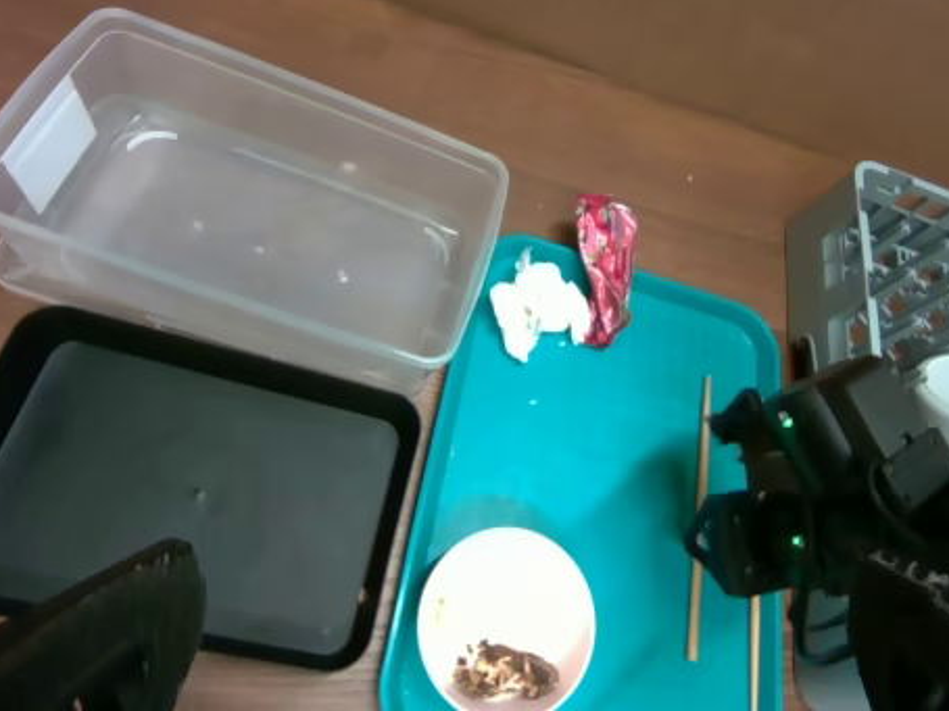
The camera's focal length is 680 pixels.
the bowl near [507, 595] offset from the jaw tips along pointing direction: 28 cm.
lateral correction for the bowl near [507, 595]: Left.
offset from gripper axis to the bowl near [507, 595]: Left 2 cm; down 30 cm.
